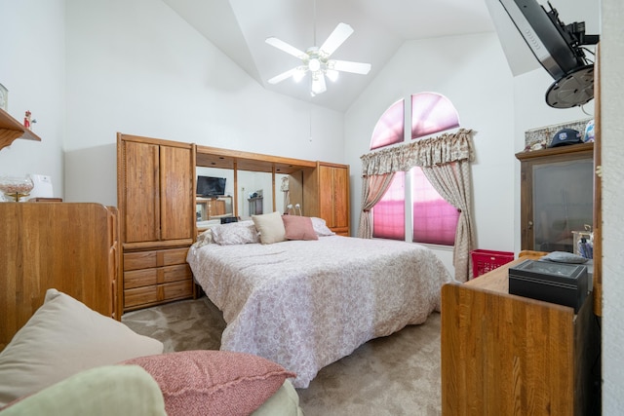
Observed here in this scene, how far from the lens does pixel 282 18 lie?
299 cm

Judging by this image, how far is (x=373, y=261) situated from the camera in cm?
189

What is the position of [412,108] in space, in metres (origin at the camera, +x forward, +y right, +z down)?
(3.72, 1.58, -1.55)

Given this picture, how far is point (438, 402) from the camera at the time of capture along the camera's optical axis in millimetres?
1325

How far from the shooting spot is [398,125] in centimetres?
393

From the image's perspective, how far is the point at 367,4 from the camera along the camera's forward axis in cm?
297

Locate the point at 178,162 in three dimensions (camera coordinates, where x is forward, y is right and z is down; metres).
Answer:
(2.85, -1.59, -0.55)

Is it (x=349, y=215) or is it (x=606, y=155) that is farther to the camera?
(x=349, y=215)

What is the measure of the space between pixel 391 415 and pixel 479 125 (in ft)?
10.7

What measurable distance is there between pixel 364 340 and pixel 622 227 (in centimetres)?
156

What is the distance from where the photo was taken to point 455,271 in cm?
314

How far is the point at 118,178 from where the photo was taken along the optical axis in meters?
2.48

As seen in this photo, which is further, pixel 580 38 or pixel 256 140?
pixel 256 140

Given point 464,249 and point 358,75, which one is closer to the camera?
point 464,249

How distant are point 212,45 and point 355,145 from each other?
9.36 feet

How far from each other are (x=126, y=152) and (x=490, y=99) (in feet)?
14.0

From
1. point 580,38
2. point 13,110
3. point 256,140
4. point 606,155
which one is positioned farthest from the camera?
point 256,140

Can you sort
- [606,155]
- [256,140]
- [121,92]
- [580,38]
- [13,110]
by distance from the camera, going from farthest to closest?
[256,140], [121,92], [13,110], [580,38], [606,155]

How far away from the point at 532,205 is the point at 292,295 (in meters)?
2.11

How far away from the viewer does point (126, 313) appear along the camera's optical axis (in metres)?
2.50

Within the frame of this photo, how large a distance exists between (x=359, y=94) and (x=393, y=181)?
1.88 metres

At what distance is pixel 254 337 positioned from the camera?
4.54 ft

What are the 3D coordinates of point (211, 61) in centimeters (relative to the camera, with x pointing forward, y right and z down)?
(343, -145, -210)
